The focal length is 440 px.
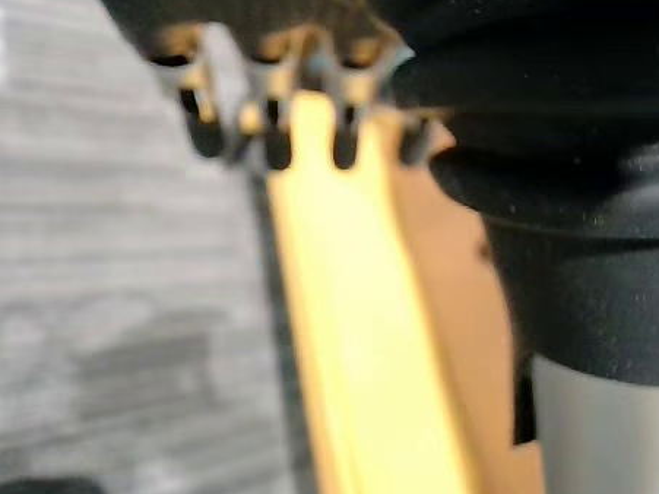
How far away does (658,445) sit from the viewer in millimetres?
64

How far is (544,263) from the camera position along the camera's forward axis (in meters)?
0.065

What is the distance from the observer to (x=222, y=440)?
1.788 feet

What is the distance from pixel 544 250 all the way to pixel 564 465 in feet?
0.122

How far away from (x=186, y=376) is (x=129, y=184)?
0.273 meters

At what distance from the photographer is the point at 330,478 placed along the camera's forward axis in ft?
1.383

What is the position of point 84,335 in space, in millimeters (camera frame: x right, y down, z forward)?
(-291, 105, 499)

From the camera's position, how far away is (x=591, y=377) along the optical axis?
2.62 inches

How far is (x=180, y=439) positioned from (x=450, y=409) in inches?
12.53

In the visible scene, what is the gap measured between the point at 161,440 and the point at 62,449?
4.16 inches

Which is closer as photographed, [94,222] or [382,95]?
[382,95]

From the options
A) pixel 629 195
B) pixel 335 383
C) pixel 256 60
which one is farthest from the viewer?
pixel 335 383

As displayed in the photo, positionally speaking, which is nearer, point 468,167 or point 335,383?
point 468,167

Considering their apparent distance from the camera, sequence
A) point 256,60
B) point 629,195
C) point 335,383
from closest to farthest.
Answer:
point 629,195 → point 256,60 → point 335,383

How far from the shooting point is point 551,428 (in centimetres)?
7.4

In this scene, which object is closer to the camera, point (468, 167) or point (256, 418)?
point (468, 167)

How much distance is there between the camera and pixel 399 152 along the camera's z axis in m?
0.156

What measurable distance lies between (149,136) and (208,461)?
456 mm

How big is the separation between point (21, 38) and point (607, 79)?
2.475 feet

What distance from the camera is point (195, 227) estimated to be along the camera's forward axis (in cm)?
62.5

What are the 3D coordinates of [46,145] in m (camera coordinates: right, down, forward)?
(-0.370, -0.133, 0.550)

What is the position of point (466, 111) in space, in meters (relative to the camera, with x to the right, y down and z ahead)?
(0.019, -0.019, 0.065)

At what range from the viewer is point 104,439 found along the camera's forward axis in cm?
47.6
